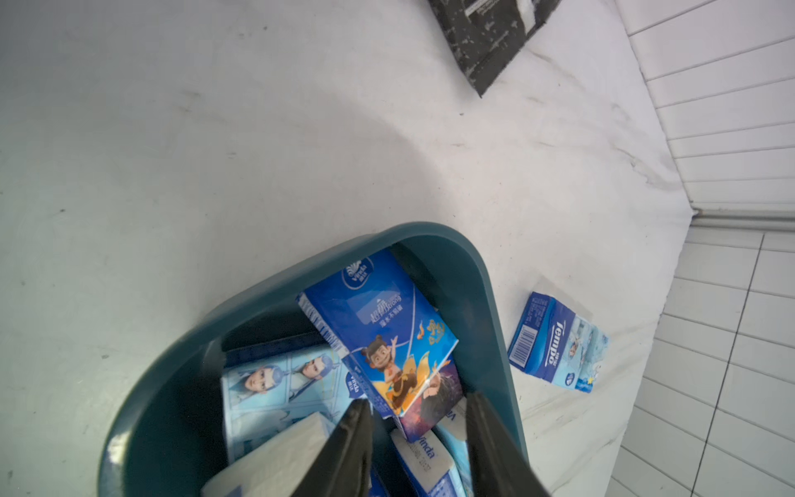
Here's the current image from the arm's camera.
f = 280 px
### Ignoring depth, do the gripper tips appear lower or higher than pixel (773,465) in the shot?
higher

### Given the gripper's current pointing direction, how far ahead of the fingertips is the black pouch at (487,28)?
approximately 17.7 cm

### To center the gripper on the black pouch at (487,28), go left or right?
right

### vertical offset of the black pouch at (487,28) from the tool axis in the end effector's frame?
12.9 cm up

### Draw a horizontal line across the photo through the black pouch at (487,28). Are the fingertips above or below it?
below

